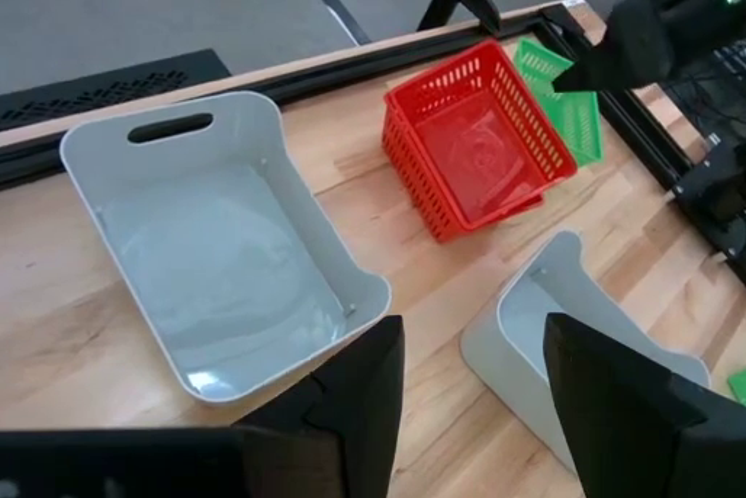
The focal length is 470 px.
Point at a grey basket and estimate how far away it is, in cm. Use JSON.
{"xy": [224, 250], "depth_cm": 36.3}
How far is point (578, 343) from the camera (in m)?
0.088
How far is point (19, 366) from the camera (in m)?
0.284
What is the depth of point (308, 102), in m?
0.463
